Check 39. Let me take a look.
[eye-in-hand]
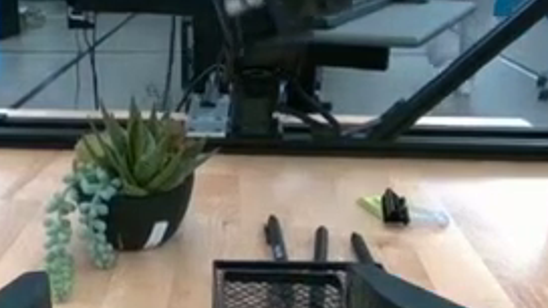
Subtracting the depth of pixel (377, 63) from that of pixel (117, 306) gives -73 centimeters.
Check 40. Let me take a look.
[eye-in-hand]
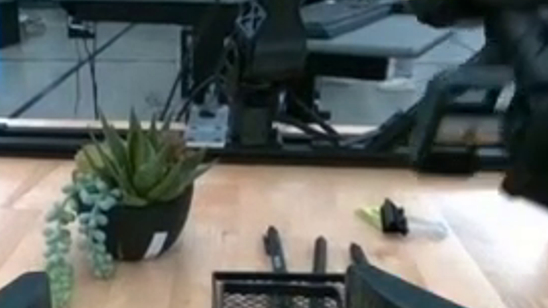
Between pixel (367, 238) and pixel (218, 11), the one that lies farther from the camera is pixel (218, 11).
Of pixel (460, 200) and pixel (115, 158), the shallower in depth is pixel (115, 158).
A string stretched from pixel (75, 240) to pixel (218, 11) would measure 74 centimeters.
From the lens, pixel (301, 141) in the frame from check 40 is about 81 centimeters away.
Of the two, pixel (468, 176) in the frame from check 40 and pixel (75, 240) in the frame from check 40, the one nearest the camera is pixel (75, 240) in the frame from check 40.
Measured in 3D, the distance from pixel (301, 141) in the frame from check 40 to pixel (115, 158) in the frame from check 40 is 38 centimeters.
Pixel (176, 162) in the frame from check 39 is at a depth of 49 centimeters.
